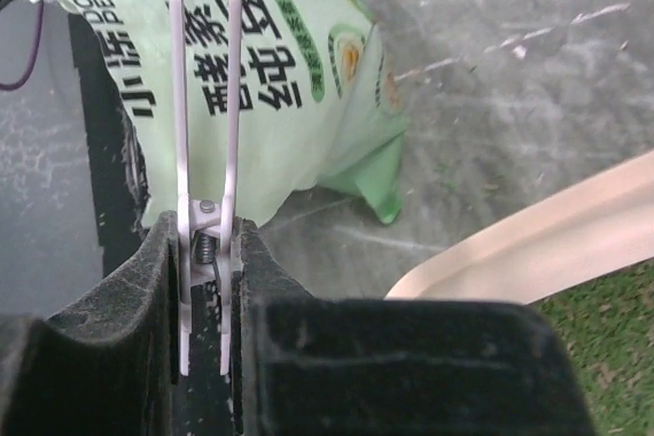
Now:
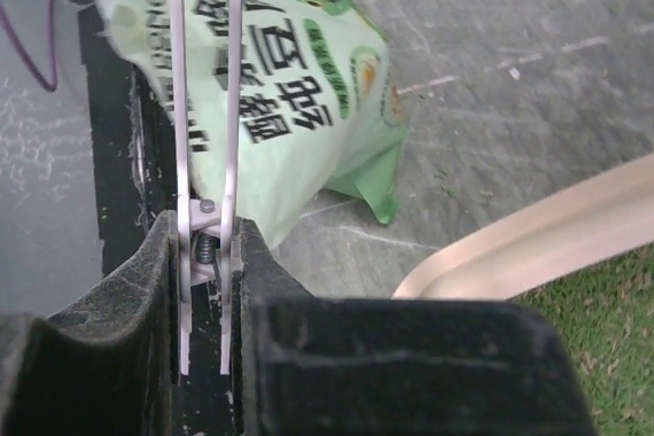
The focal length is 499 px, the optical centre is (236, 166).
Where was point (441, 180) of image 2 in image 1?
[440, 175]
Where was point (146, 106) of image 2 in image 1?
hidden
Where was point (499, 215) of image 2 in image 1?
[506, 211]
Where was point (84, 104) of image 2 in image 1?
[78, 110]
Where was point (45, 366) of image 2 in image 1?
on the gripper
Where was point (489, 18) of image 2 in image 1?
out of view
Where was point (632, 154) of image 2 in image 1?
out of view
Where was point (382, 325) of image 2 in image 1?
on the gripper
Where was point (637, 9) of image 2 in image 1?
out of view
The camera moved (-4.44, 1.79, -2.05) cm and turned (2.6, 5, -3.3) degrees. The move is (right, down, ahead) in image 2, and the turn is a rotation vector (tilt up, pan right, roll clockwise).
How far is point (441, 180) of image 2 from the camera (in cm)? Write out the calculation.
In image 1: (440, 175)
Lens distortion: small
Without the rotation = (440, 175) rotated by (-2.6, -5, 3.3) degrees = (390, 207)
Parallax in x = 390 - 441 = -51 px
Pixels from centre = 390 - 236 = 154 px
Depth = (focal length * move right - pixels from centre * move ahead) / parallax = (499 * (-4.44) - 154 * (-2.05)) / (-51) = (-2215.56 - (-315.7)) / (-51) = -1899.86 / (-51) = 37.3 cm
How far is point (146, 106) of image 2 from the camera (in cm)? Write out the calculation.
In image 1: hidden, so can't triangulate
Depth by eye: about 48.8 cm
